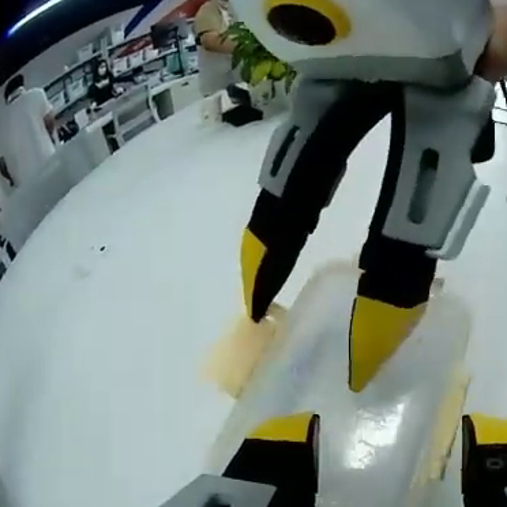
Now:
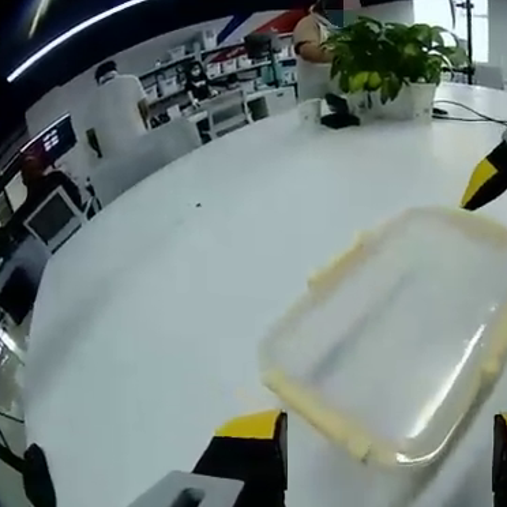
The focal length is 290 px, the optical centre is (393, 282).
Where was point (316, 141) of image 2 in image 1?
[219, 143]
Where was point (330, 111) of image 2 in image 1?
[232, 104]
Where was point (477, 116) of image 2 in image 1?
hidden
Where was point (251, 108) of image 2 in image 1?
[156, 102]
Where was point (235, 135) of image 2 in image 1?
[137, 144]
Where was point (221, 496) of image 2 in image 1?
on the gripper
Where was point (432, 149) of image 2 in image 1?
hidden
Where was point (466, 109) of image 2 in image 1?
hidden
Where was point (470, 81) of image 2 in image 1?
hidden
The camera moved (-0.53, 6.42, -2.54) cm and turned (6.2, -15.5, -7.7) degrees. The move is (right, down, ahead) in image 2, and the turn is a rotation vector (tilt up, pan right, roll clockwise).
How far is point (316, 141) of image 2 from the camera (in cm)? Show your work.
Same point in image 1: (219, 143)
Lens distortion: too large to triangulate
Estimated depth: about 60.5 cm
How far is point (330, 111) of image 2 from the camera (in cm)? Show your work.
Same point in image 1: (232, 104)
Lens distortion: too large to triangulate
Estimated depth: about 82.7 cm
